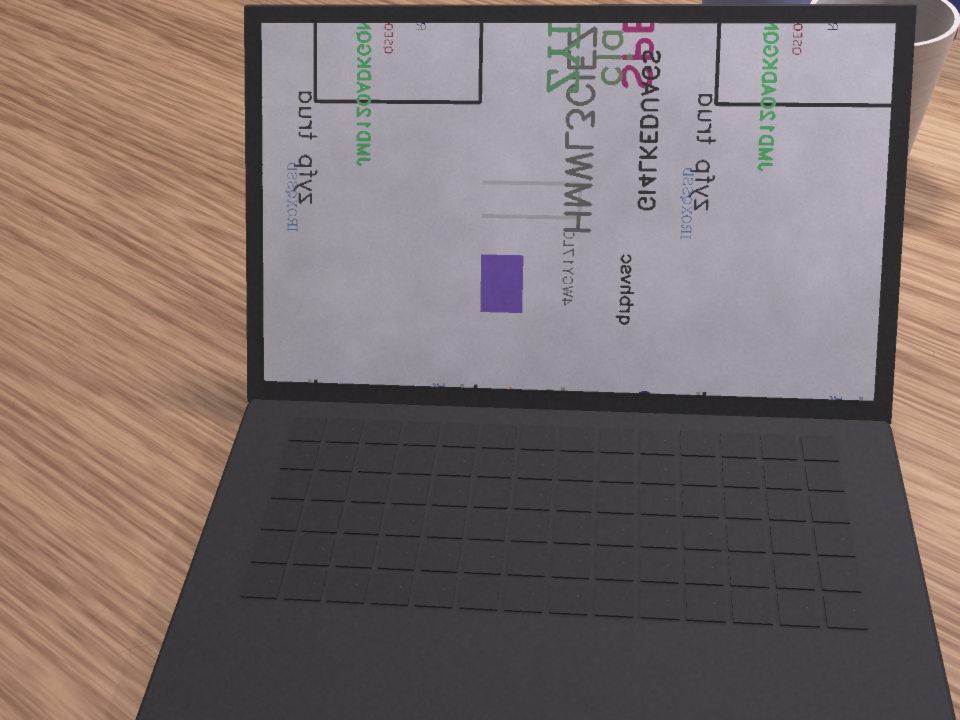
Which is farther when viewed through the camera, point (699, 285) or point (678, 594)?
point (699, 285)

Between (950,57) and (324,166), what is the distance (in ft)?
1.695

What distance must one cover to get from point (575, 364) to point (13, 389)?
303 mm

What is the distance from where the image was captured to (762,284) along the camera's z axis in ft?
1.898

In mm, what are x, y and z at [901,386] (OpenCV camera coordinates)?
(216, 14, 616)

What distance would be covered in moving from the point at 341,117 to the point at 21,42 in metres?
0.497

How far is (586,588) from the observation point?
0.513 meters

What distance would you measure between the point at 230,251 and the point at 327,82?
0.583 feet

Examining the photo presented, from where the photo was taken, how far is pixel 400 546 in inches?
21.07

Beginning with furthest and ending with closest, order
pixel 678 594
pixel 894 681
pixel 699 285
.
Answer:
pixel 699 285
pixel 678 594
pixel 894 681

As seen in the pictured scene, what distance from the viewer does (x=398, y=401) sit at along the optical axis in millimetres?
606

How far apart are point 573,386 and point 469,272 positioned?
0.076 meters

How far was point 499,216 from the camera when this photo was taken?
1.930ft

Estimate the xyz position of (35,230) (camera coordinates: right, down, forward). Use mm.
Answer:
(-281, -82, 761)

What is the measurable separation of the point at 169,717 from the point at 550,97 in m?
0.326

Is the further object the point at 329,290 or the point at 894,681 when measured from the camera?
the point at 329,290

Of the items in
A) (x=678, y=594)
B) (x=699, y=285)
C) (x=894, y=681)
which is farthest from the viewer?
(x=699, y=285)

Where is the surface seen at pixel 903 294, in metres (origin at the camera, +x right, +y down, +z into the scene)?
(0.236, -0.037, 0.672)

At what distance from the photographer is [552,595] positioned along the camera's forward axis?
51.1cm

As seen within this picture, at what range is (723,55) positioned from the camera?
1.861 ft

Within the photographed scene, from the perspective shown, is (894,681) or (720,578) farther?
(720,578)

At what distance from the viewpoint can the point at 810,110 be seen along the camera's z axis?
0.566 meters

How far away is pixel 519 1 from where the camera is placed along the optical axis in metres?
0.977
